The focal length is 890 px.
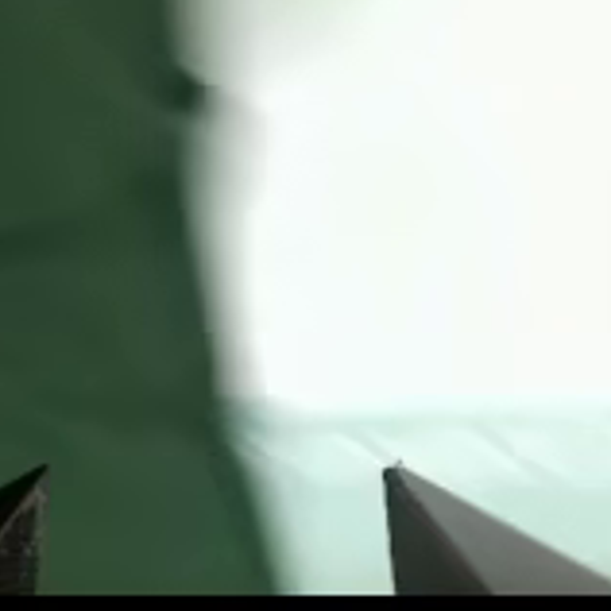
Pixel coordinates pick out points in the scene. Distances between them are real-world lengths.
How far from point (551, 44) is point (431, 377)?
0.10m

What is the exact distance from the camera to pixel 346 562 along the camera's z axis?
29.7 cm

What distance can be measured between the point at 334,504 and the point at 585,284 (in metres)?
0.11

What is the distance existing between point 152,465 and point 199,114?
0.404 ft

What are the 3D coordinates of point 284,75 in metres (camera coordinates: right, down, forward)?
(-0.006, -0.063, 0.242)

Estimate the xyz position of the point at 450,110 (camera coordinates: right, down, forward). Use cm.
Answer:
(3.7, -5.0, 23.5)

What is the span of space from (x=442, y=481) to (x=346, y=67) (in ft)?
0.42

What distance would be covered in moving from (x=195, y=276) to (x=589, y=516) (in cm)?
13.7

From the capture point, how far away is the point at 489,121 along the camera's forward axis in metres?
0.23

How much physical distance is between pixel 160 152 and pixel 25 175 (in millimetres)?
48

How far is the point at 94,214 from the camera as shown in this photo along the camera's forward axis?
27.2cm

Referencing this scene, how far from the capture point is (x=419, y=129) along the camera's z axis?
23.9cm

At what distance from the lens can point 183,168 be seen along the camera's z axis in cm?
26.0

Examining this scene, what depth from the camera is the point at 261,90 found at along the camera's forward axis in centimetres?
24.6

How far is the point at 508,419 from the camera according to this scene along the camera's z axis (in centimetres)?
26.3

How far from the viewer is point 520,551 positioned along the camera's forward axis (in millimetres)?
152

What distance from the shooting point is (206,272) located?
0.887 feet

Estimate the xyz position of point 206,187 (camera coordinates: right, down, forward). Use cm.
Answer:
(-2.9, -3.5, 26.0)
